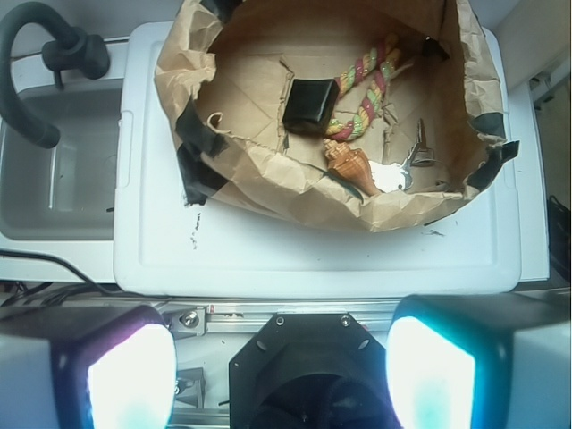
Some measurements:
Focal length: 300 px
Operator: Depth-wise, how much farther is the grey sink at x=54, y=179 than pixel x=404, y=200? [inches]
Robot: 5 in
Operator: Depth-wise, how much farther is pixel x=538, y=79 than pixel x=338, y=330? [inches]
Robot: 2 in
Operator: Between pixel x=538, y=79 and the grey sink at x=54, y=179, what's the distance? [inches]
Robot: 22 in
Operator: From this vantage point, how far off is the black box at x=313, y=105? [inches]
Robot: 11 in
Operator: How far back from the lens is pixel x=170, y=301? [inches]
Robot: 11 in
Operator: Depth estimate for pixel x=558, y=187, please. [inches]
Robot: 12 in
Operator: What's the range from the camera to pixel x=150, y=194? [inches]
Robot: 11 in
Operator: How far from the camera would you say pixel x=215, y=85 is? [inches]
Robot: 12 in
